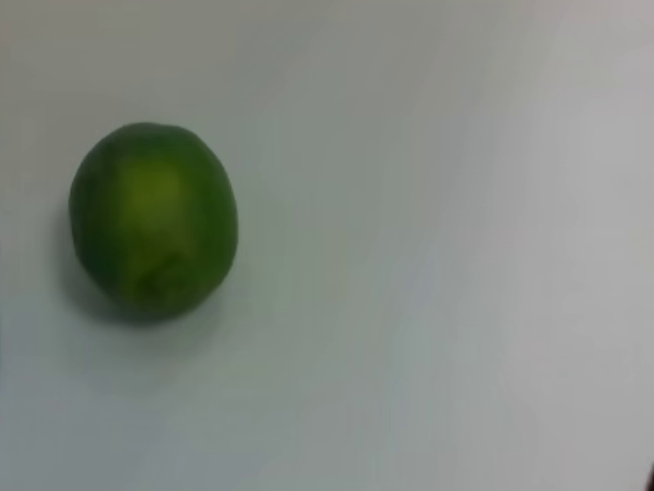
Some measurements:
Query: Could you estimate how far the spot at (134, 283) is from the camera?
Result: 11.9 in
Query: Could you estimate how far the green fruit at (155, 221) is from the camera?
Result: 11.7 in
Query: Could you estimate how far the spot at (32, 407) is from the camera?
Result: 12.1 in
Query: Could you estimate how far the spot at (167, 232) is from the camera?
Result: 11.7 in
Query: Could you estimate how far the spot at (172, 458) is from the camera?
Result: 11.9 in
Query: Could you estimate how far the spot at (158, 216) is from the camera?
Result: 11.7 in
